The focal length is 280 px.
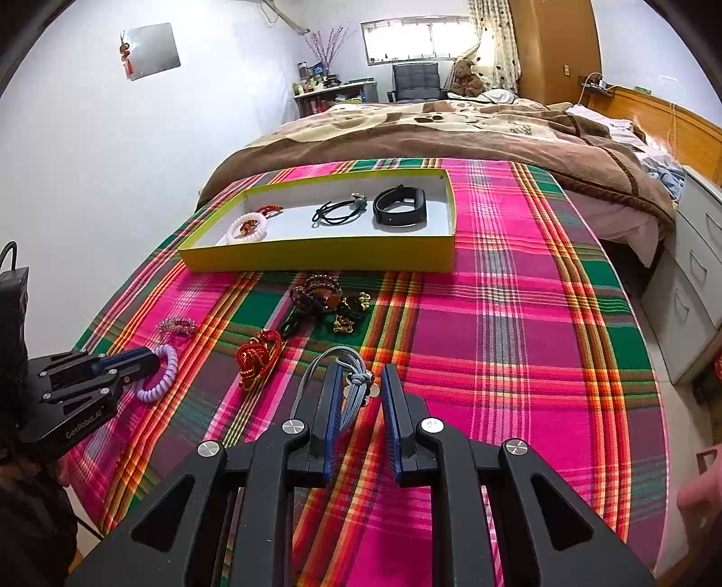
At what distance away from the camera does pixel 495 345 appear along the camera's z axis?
154mm

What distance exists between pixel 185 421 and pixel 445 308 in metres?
0.193

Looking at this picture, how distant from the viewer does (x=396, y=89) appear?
213.8cm

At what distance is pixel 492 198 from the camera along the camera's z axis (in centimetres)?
28.4

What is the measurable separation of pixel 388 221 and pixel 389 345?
137 mm

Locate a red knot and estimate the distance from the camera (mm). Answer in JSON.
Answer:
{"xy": [260, 356], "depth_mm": 166}

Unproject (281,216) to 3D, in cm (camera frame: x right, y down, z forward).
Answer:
(-9.7, -10.9, 32.8)

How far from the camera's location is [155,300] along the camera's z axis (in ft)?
0.839

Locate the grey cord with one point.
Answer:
(358,379)

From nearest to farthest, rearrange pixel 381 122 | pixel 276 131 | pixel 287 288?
pixel 287 288 < pixel 381 122 < pixel 276 131

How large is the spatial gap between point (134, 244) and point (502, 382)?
5.409 feet

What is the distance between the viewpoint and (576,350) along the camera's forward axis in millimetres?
135

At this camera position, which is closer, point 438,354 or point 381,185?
point 438,354

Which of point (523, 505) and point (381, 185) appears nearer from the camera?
point (523, 505)

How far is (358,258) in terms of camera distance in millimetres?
213

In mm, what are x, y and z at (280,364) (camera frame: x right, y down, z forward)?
(-51, 39, 172)

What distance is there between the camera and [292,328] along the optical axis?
192mm

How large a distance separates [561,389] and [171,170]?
1.848 m

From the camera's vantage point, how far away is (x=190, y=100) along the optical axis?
1.170 meters
